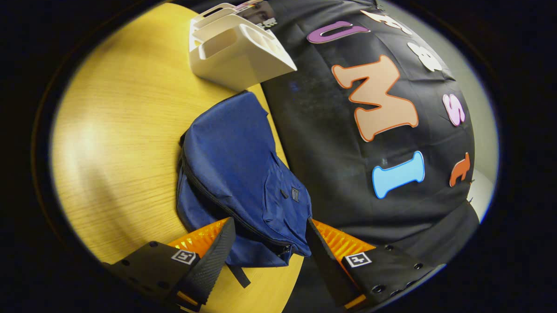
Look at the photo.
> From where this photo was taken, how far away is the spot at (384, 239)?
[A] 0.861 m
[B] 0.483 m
B
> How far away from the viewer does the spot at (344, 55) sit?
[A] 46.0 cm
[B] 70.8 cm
A
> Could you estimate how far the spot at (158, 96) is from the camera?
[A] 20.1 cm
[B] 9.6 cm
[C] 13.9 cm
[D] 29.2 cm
C
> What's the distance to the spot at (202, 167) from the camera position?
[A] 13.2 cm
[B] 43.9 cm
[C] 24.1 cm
A
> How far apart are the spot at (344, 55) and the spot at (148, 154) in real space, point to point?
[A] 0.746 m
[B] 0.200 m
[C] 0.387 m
A
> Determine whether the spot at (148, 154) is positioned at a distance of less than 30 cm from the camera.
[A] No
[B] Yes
B
